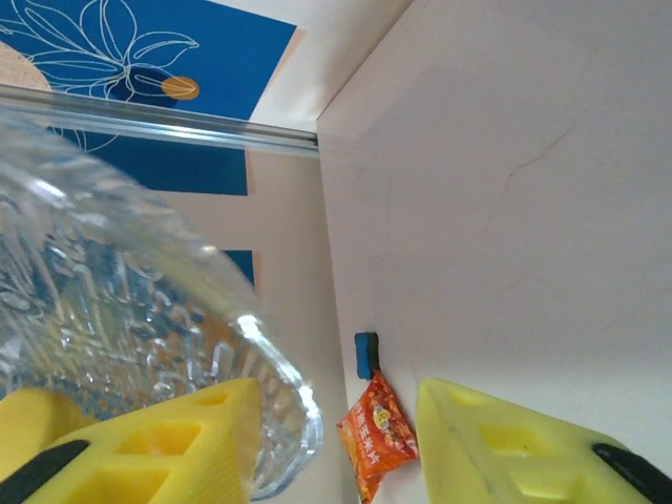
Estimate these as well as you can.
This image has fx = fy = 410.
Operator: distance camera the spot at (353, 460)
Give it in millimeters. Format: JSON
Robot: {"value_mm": 599}
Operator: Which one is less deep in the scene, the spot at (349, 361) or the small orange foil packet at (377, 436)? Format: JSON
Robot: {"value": "small orange foil packet at (377, 436)"}
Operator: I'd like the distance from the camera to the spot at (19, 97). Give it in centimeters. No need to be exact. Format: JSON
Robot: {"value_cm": 63}
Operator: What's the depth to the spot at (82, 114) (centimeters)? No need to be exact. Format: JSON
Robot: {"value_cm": 67}
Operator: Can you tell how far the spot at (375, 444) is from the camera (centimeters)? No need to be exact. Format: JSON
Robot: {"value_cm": 55}
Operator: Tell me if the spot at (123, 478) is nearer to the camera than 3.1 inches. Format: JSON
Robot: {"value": true}
